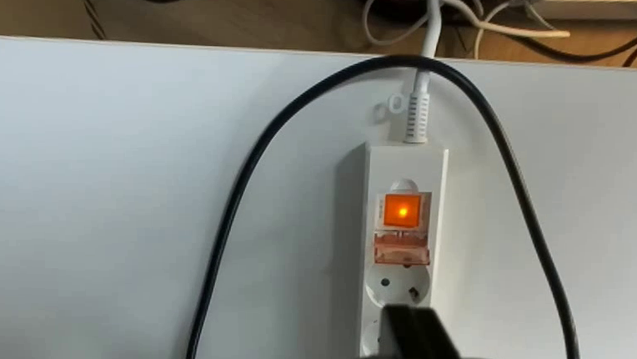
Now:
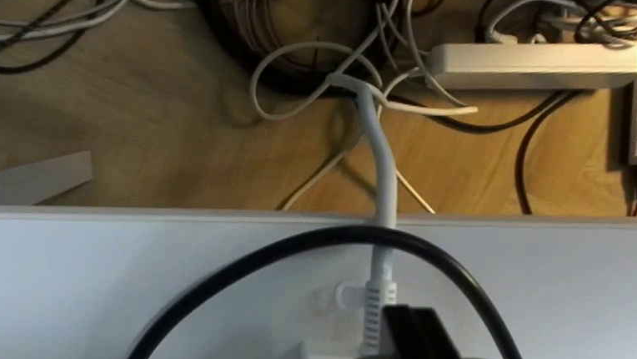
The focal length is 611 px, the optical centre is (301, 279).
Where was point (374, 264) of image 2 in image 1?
[416, 81]
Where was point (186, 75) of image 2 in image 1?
[307, 4]
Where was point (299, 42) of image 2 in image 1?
out of view
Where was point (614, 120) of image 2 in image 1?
out of view
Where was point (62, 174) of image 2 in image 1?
hidden
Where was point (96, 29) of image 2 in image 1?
out of view
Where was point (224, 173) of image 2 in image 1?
hidden
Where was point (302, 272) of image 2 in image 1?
[369, 92]
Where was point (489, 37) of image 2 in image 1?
out of view
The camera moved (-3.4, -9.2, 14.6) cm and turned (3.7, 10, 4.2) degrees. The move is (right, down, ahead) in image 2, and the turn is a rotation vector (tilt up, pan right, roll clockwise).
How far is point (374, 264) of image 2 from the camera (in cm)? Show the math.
In image 1: (416, 81)
Lens distortion: small
Without the rotation = (416, 81) rotated by (-3.7, -10, -4.2) degrees = (294, 123)
Shift in y = 123 - 264 = -141 px
Pixels from centre = 123 - 279 = -156 px
Depth = (focal length * move down - pixels from centre * move ahead) / shift = (611 * (-9.2) - (-156) * 14.6) / (-141) = (-5621.2 - (-2277.6)) / (-141) = -3343.6 / (-141) = 23.7 cm
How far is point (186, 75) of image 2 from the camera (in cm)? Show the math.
In image 1: (307, 4)
Lens distortion: small
Without the rotation = (307, 4) rotated by (-3.7, -10, -4.2) degrees = (182, 50)
Shift in y = 50 - 75 = -25 px
Pixels from centre = 50 - 279 = -229 px
Depth = (focal length * move down - pixels from centre * move ahead) / shift = (611 * (-9.2) - (-229) * 14.6) / (-25) = (-5621.2 - (-3343.4)) / (-25) = -2277.8 / (-25) = 91.1 cm
